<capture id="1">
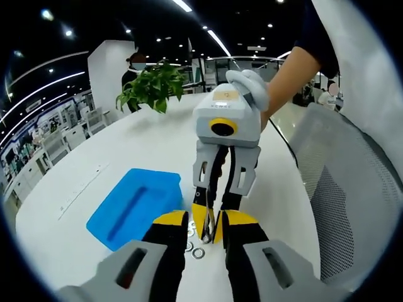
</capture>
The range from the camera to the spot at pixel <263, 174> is twenty-eight centimetres.
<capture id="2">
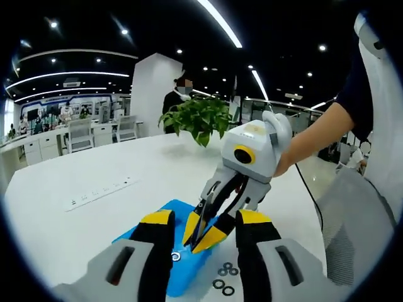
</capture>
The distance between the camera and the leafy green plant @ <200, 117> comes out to sixty-four centimetres.
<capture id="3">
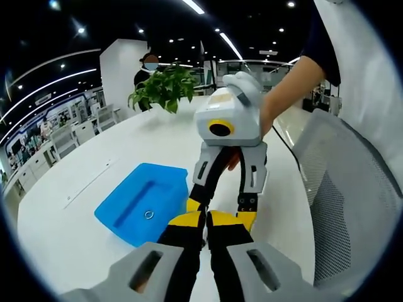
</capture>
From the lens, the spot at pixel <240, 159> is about sixteen centimetres away.
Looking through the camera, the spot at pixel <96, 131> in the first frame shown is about two hundred centimetres away.
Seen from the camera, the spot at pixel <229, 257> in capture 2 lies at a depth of eighteen centimetres.
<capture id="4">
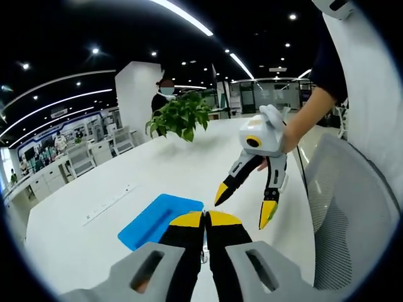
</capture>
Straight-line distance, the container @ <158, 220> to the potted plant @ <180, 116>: fifty-two centimetres.
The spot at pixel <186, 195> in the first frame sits twenty-five centimetres from the camera.
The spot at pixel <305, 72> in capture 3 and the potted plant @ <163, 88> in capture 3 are sixty-one centimetres apart.
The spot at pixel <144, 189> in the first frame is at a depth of twenty-seven centimetres.
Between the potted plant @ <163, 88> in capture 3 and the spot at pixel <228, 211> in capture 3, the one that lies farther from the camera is the potted plant @ <163, 88> in capture 3.
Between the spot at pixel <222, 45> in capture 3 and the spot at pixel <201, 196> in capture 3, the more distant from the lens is the spot at pixel <222, 45> in capture 3.
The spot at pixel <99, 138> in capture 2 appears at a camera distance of one hundred eighty-seven centimetres.
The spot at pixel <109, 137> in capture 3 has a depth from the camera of sixty-seven centimetres.
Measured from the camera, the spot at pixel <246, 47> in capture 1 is three hundred ninety-nine centimetres away.
